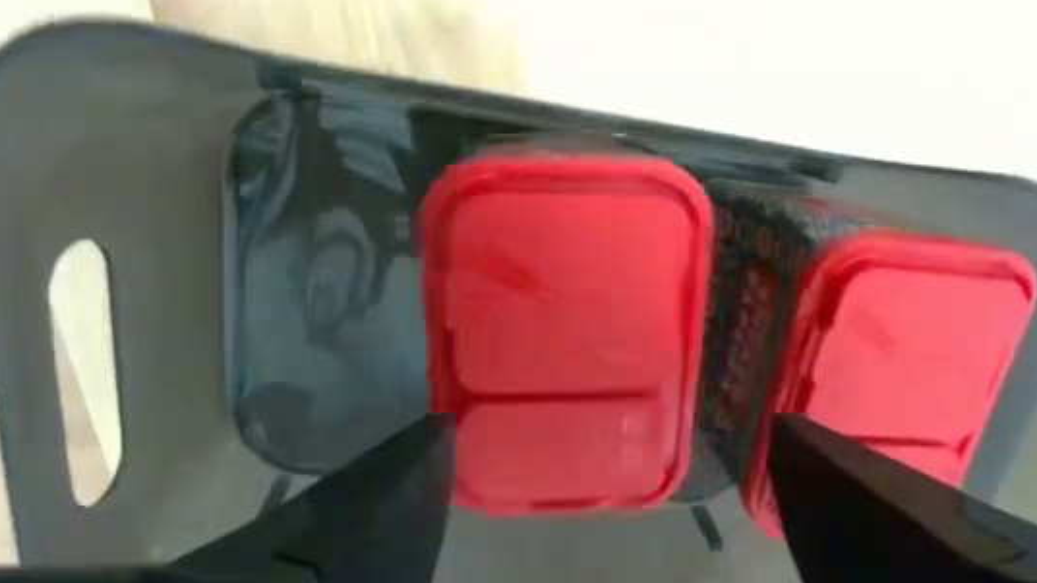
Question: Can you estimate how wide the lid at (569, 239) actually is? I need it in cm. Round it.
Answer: 5 centimetres

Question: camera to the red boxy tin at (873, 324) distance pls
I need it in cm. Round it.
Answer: 12 centimetres

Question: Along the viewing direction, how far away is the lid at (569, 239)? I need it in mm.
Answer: 101 millimetres

